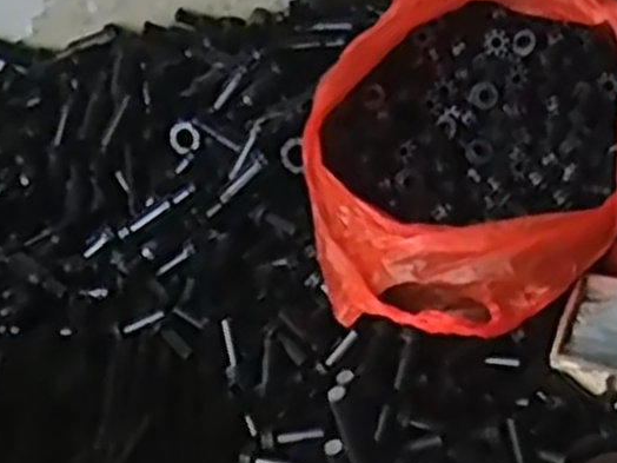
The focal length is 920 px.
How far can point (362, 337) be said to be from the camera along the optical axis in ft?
1.888

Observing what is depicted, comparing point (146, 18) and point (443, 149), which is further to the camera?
point (146, 18)

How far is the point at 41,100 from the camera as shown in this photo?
0.818 m

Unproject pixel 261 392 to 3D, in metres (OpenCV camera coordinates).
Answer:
(-0.028, 0.099, 0.568)

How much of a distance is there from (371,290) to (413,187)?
0.081 m

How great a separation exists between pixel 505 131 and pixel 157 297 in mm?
264

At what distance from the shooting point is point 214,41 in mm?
824

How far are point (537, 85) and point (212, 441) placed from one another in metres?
0.322

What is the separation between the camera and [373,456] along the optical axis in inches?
21.37

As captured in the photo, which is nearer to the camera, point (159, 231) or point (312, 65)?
point (159, 231)

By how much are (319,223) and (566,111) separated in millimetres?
186

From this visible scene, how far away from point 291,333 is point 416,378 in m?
0.085

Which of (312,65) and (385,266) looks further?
(312,65)

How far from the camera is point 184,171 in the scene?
69.1 cm

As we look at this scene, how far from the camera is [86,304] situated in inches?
25.28

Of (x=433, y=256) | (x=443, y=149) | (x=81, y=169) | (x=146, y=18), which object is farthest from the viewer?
(x=146, y=18)

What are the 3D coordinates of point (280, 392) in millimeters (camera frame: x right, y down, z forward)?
(-16, 99, 566)

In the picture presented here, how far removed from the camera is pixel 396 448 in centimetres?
54.2

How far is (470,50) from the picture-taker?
66.3 centimetres

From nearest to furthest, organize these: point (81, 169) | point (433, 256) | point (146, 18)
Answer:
point (433, 256), point (81, 169), point (146, 18)

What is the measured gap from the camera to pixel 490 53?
65.2 cm

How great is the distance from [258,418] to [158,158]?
269mm

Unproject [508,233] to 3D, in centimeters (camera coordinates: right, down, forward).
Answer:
(12.3, 0.1, 55.7)
